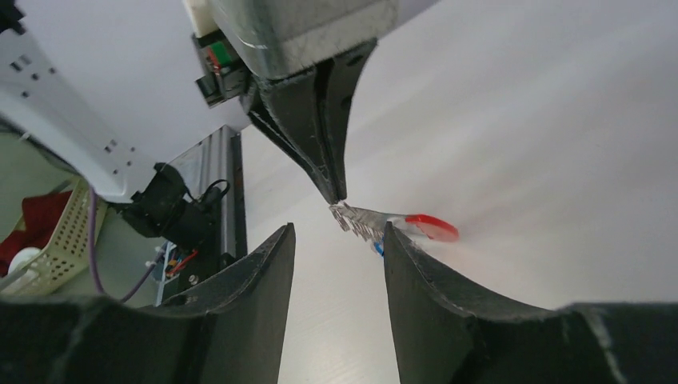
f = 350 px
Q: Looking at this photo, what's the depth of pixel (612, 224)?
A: Around 281 mm.
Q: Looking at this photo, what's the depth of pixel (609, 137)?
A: Around 327 mm.
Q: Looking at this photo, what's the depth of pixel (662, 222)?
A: Around 266 mm.
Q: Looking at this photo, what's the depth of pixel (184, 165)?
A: Around 742 mm.
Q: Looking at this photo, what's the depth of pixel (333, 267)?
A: Around 394 mm.
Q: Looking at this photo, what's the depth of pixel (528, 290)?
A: Around 283 mm.
